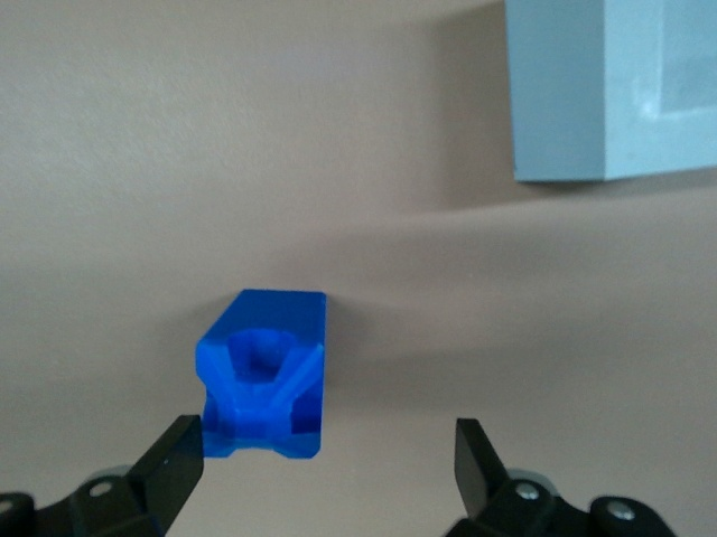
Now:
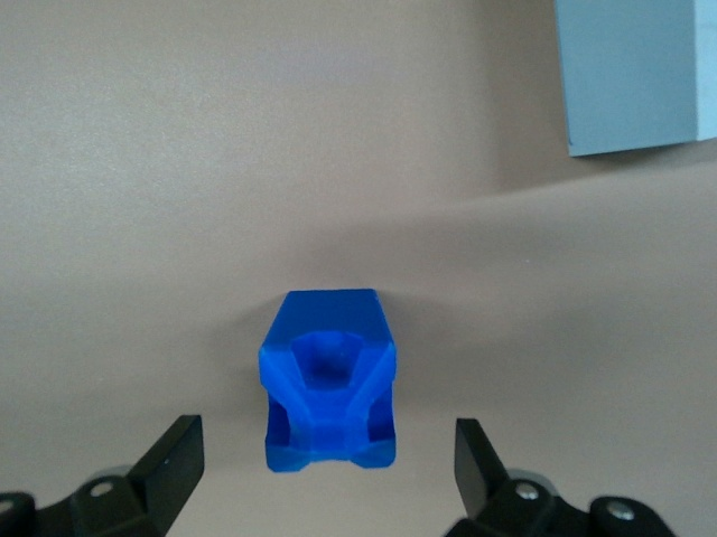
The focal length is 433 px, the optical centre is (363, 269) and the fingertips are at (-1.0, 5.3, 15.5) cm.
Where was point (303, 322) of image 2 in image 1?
[244, 319]
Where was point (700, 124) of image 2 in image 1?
[608, 164]
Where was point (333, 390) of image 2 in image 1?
[261, 384]
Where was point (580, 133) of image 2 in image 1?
[523, 161]
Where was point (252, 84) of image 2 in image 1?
[218, 90]
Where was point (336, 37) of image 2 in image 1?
[301, 53]
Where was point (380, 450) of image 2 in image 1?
[302, 442]
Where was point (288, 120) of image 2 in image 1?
[251, 127]
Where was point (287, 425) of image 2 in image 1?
[216, 413]
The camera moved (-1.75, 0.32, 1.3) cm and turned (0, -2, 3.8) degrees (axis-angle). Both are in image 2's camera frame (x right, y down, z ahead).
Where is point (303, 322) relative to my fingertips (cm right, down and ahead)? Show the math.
Same point in image 1: (244, 319)
Lens distortion: small
With the camera's turn undone = (244, 319) rotated by (0, 2, -3.8) degrees = (264, 326)
Parallax in x = 264 − 303 = -39 px
Pixels from centre = 264 − 363 = -99 px
Depth = (focal length × move right − pixels from centre × move ahead) ÷ parallax = (433 × (-1.75) − (-99) × 1.3) ÷ (-39) = (-757.75 − (-128.7)) ÷ (-39) = -629.05 ÷ (-39) = 16.1 cm
Right of the camera = (x − centre x) × depth ÷ focal length = (303 − 363) × 16.1 ÷ 433 = -2.2 cm
Down from the camera = (y − centre y) × depth ÷ focal length = (322 − 269) × 16.1 ÷ 433 = 2.0 cm
Offset = (right, down, depth) − fingertips = (-2.2, 2.0, 16.1) − (-1.0, 5.3, 15.5) = (-1.2, -3.3, 0.6) cm
Between the fingers? no
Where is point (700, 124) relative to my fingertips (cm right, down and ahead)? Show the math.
Same point in image 1: (608, 164)
Lens distortion: small
With the camera's turn undone = (608, 164) rotated by (0, 2, -3.8) degrees = (621, 145)
Parallax in x = 621 − 700 = -79 px
Pixels from centre = 621 − 363 = 258 px
Depth = (focal length × move right − pixels from centre × move ahead) ÷ parallax = (433 × (-1.75) − 258 × 1.3) ÷ (-79) = (-757.75 − 335.4) ÷ (-79) = -1093.15 ÷ (-79) = 13.8 cm
Right of the camera ≈ 10.9 cm
Down from the camera ≈ -4.7 cm
Offset = (right, down, depth) − fingertips = (10.9, -4.7, 13.8) − (-1.0, 5.3, 15.5) = (11.9, -10.0, -1.7) cm
Between the fingers? no
